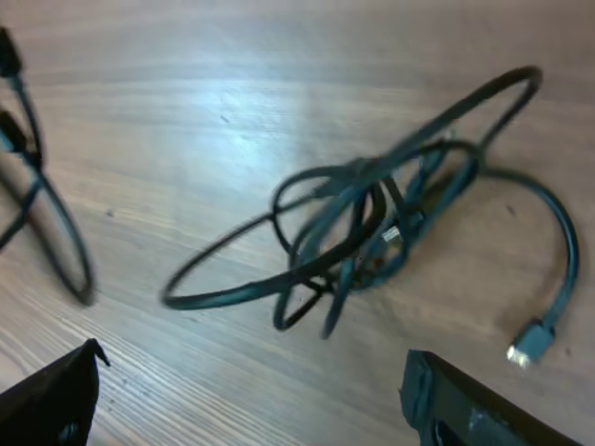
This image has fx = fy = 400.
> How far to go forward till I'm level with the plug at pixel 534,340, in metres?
0.117 metres.
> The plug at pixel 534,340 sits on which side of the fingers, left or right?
I'm going with right.
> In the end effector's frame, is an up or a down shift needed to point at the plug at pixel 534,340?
It's down.
